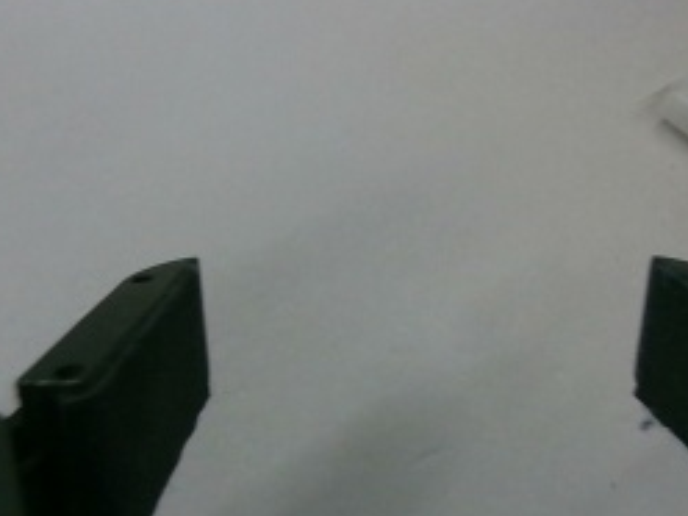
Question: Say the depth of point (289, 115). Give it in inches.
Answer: Approximately 7.7 inches.

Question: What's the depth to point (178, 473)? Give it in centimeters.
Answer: Approximately 13.4 centimeters.

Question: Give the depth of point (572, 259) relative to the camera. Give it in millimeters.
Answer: Approximately 161 millimeters.

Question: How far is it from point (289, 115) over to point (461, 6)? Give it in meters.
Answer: Approximately 0.085 meters.

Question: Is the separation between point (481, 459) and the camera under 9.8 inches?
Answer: Yes.

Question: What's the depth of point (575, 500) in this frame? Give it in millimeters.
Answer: Approximately 127 millimeters.

